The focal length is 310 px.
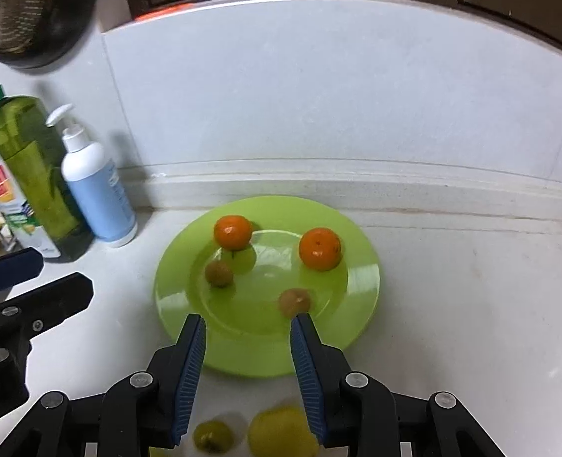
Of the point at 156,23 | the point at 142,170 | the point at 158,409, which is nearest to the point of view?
the point at 158,409

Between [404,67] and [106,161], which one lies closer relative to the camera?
[404,67]

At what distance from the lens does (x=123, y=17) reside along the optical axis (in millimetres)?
276

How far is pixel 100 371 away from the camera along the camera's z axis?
0.754 ft

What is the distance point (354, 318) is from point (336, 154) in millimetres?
191

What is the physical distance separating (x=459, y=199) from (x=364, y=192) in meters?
0.135

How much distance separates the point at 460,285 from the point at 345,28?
0.943ft

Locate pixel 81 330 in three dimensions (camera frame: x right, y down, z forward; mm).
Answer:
(-210, 109, 262)

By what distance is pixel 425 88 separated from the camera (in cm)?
28.3

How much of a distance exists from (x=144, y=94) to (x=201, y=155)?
106 millimetres

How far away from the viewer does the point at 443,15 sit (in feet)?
0.729

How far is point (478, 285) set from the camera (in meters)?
0.286

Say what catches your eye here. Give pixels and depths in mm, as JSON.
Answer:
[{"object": "green dish soap bottle", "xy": [20, 166], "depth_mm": 237}, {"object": "white counter", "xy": [467, 345], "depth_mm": 237}, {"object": "white-and-blue pump bottle", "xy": [100, 196], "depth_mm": 298}, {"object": "lime green plate", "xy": [363, 311], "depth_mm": 256}]

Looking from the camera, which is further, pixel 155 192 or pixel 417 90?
pixel 155 192

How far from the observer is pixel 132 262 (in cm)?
33.4

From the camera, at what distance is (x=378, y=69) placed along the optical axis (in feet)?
0.908

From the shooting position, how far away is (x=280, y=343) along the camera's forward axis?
244 millimetres

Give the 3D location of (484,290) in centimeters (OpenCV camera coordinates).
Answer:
(22.7, 6.5, 28.0)
